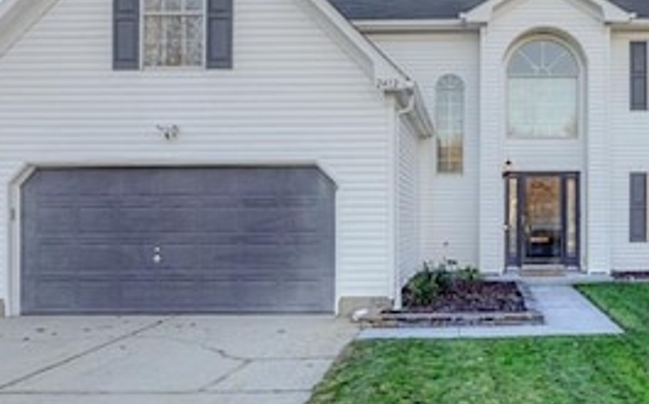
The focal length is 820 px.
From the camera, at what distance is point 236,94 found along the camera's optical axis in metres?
12.3

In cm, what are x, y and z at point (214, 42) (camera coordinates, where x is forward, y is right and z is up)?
(1237, -160, 238)

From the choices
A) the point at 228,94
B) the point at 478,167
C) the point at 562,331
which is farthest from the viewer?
the point at 478,167

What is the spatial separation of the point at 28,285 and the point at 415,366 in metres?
6.95

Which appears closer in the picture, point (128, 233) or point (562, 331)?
point (562, 331)

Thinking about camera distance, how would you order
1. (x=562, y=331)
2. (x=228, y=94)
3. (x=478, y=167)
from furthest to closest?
(x=478, y=167)
(x=228, y=94)
(x=562, y=331)

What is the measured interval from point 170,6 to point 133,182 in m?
2.67

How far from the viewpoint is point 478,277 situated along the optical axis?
52.5ft

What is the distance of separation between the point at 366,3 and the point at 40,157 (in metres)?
8.47

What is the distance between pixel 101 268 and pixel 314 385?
5899 mm

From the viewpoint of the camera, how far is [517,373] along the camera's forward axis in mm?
8018

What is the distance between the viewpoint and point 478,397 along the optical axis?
7.17 m

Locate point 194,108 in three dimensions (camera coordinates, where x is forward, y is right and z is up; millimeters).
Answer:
(12494, -1869, 1408)

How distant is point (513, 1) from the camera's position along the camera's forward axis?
16626 millimetres

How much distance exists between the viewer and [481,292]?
44.8 feet

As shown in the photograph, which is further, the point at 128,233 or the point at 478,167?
the point at 478,167

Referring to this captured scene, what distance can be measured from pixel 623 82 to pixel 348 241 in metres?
8.16

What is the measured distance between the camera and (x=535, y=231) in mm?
17363

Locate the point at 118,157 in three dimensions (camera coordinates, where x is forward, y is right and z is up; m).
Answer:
(12.72, -2.96, 0.70)

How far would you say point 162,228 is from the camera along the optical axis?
12781mm

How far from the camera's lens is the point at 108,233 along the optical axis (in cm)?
1291

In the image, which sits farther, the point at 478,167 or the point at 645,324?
the point at 478,167

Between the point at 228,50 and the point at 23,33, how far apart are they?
3.06 meters
